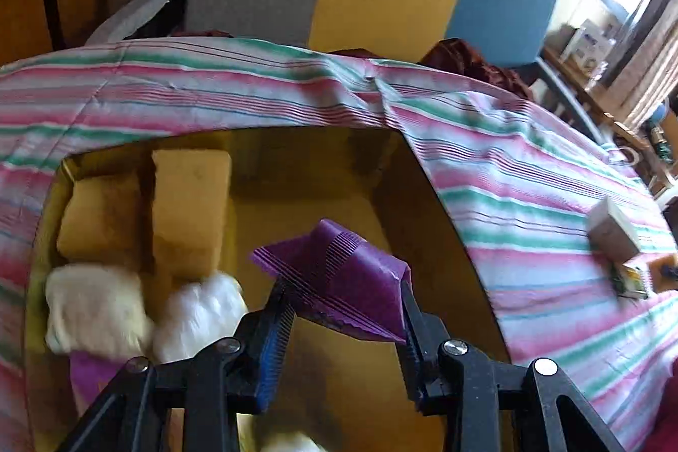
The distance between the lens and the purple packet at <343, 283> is 4.0 in.
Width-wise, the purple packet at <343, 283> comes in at 1.4 in.
